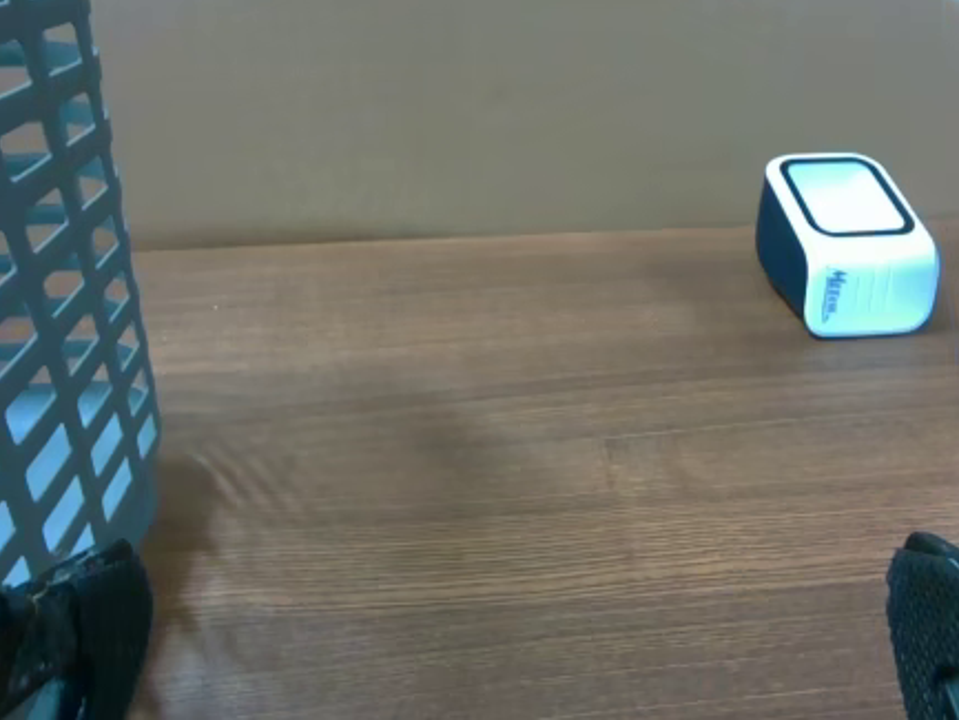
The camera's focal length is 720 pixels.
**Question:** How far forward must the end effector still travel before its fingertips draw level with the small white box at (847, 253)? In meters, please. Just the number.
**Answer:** 0.353

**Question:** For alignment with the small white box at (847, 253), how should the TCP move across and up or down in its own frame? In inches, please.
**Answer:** 7.9 right, then 3.4 down

